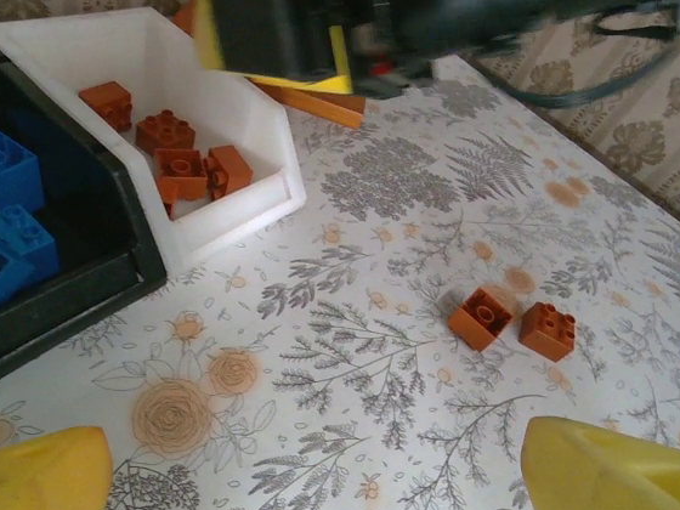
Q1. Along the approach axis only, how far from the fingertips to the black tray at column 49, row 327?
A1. approx. 11.6 cm

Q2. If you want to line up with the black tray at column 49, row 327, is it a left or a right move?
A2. left

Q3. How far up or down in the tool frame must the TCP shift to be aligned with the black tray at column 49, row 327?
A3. down 4.7 cm

